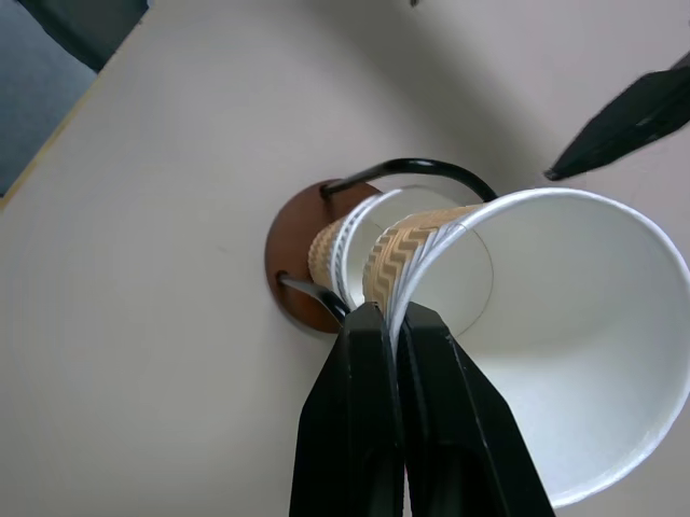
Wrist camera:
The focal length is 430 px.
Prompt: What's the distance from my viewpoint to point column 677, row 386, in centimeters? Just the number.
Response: 8.6

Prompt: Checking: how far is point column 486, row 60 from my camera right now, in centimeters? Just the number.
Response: 34.9

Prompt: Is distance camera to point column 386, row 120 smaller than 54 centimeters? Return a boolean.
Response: true

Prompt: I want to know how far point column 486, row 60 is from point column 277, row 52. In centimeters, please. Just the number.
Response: 18.4

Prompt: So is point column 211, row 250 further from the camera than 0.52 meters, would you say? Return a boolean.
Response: false

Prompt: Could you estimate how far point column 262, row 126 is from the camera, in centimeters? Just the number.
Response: 26.4

